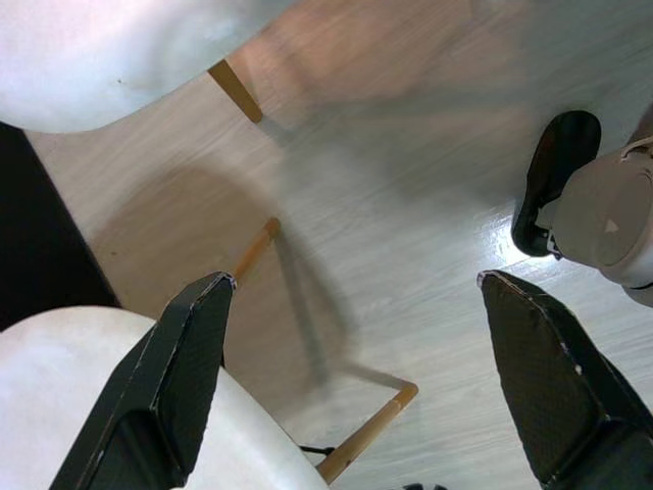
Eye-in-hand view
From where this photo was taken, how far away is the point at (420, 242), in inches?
25.8 in.
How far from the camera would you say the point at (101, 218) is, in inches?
34.3 in.
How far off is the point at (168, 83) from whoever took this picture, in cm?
23.1 cm.
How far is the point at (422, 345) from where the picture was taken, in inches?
27.7 in.
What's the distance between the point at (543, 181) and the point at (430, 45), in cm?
24.4 cm.
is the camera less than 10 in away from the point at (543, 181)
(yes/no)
No.
